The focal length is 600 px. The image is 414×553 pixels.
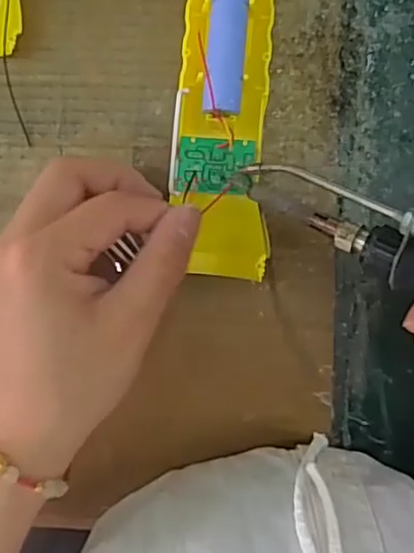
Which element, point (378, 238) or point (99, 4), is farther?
point (99, 4)

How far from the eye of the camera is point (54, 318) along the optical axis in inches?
8.66

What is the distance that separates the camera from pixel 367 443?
0.313 metres

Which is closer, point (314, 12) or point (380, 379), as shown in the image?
point (314, 12)

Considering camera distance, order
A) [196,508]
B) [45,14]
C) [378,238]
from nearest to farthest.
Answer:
[378,238]
[196,508]
[45,14]

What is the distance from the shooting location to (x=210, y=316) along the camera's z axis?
30.9cm

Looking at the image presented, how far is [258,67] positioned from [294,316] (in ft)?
0.398

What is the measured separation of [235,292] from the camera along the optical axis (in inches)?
12.04

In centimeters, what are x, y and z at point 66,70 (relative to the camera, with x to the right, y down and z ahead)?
(-7.2, -10.5, 29.3)

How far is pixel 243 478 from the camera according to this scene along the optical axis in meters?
0.271

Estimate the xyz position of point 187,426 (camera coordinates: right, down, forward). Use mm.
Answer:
(-10, 73, 315)

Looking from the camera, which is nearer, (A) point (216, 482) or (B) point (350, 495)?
(B) point (350, 495)

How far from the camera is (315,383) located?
30.6cm

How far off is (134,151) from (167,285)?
0.297 ft

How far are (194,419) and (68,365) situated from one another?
107 mm

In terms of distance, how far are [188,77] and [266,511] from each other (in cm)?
18.5

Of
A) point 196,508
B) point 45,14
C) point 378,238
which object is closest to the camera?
point 378,238

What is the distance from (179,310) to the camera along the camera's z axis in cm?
31.1

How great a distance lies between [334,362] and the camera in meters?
0.307

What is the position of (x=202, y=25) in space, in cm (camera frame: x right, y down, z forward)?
(-0.2, -11.7, 26.8)

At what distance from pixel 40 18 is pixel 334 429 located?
252 mm

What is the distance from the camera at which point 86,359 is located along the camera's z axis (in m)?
0.226

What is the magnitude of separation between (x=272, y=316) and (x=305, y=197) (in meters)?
0.060
